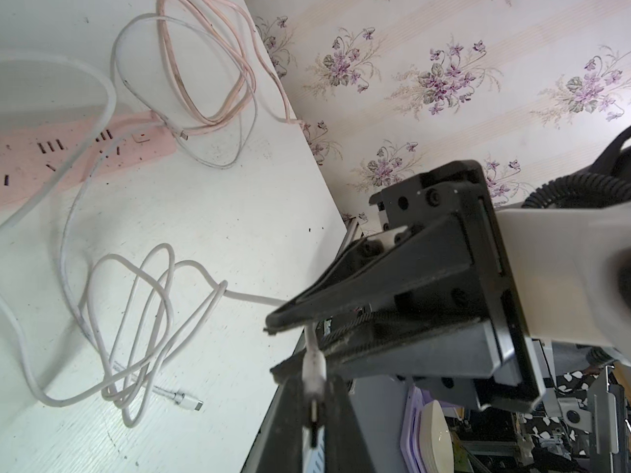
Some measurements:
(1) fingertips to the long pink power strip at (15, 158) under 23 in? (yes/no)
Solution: Yes.
